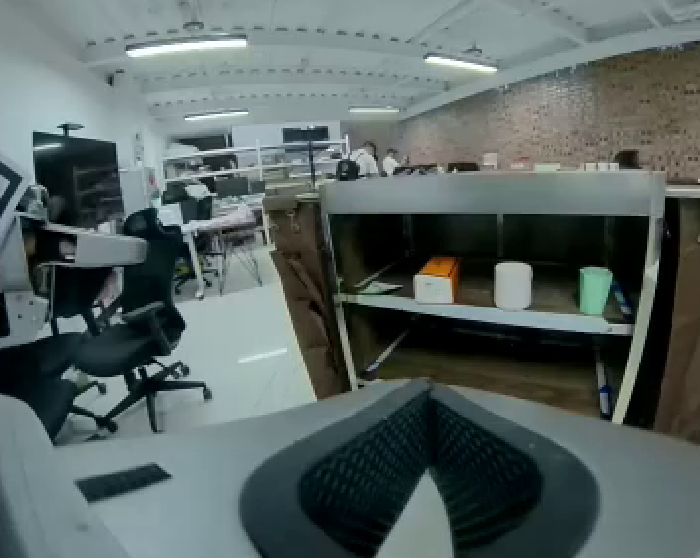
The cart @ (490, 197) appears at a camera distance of forty-nine centimetres.
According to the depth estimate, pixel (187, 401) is one hundred sixty-six centimetres from the camera.
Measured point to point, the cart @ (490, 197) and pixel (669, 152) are three hundred thirty-eight centimetres apart.
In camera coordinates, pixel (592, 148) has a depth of two hundred fifty centimetres.
